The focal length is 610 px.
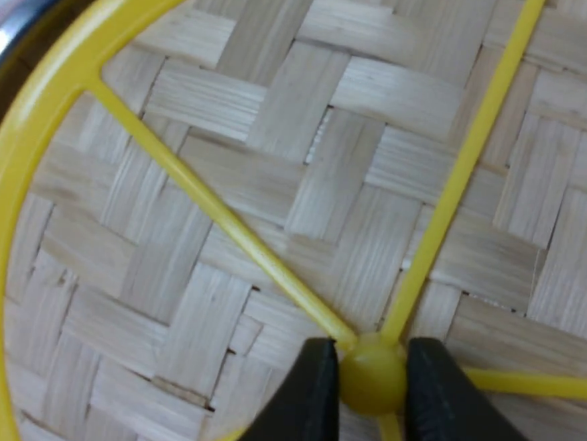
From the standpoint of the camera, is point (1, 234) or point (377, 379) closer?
point (377, 379)

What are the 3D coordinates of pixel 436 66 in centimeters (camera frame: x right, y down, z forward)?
(3.3, -3.5, 13.7)

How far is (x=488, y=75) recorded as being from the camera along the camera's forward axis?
134 millimetres

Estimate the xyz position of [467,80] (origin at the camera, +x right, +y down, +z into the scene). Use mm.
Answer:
(39, -32, 135)

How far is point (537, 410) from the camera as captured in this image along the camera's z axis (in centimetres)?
11.7

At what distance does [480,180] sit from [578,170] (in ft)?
0.069

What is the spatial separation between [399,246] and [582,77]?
0.056m

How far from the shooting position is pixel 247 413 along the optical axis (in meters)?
0.129

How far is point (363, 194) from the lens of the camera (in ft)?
0.448

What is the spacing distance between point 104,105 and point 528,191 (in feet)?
0.339

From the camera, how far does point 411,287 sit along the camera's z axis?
0.418ft

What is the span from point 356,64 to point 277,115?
22mm

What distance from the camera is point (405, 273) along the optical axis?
0.129 m

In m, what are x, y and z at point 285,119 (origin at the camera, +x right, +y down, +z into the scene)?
(-0.002, -0.024, 0.144)

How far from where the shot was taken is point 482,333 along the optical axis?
0.403 feet

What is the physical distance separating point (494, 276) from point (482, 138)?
31mm

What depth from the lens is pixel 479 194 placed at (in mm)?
130

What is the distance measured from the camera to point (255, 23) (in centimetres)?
15.0

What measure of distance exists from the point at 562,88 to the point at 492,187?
0.027 meters
